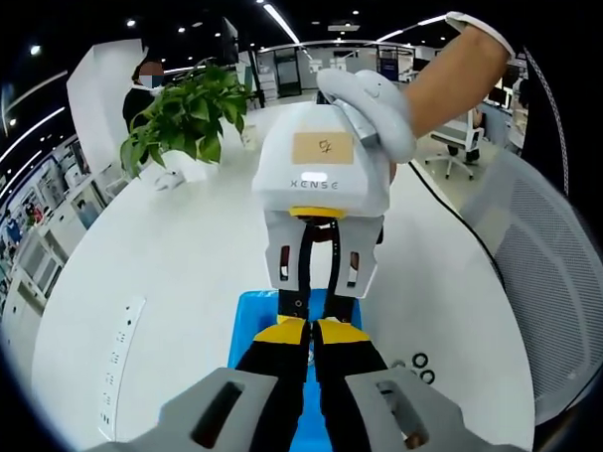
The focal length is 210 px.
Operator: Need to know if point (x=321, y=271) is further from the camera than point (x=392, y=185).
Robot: no
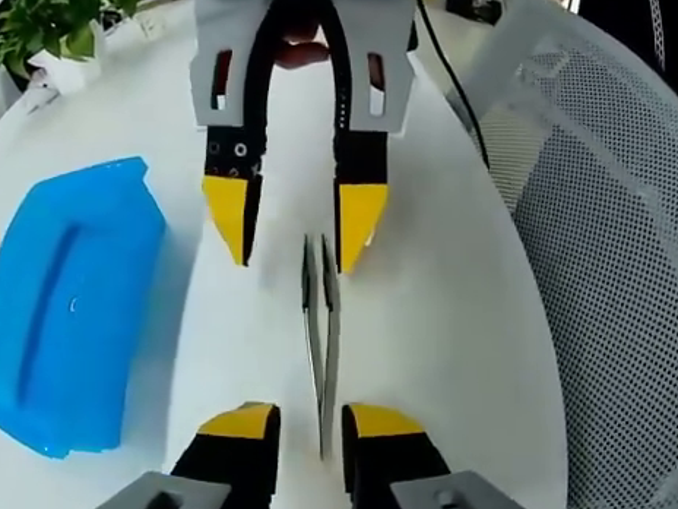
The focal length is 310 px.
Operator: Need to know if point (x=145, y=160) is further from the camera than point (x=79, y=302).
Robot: yes
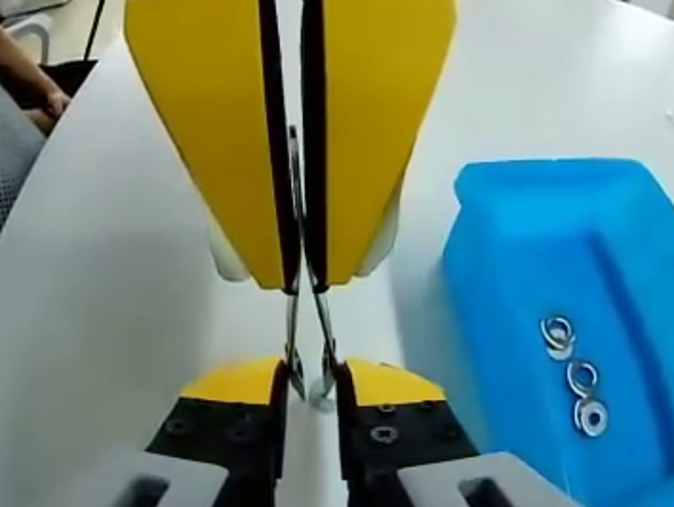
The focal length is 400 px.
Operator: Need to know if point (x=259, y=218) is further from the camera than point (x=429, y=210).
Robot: no
